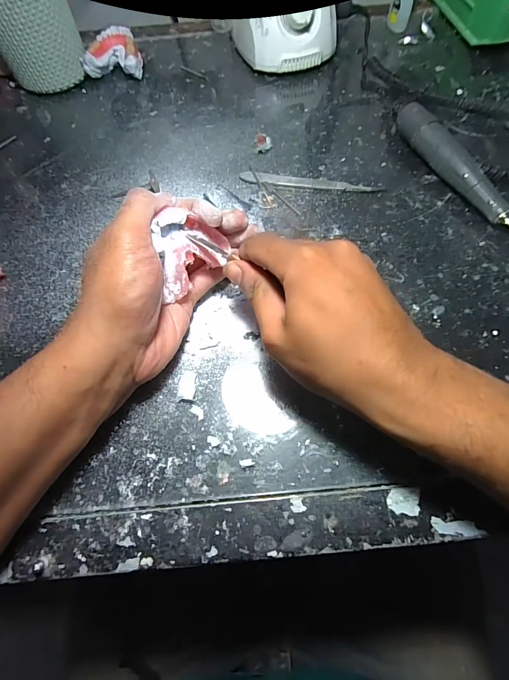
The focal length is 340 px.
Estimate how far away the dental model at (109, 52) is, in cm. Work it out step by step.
Edges: (82, 59), (143, 59)
Real span: about 7.2 cm
Span in pixels = 143 - 82 = 61 px
Depth = focal length * real span / span in pixels = 340 * 7.2 / 61 = 40.1 cm
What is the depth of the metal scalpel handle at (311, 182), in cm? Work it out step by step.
Edges: (238, 175), (385, 190)
Real span: about 13.9 cm
Span in pixels = sqrt((385 - 238)^2 + (190 - 175)^2) = 148 px
Depth = focal length * real span / span in pixels = 340 * 13.9 / 148 = 31.9 cm
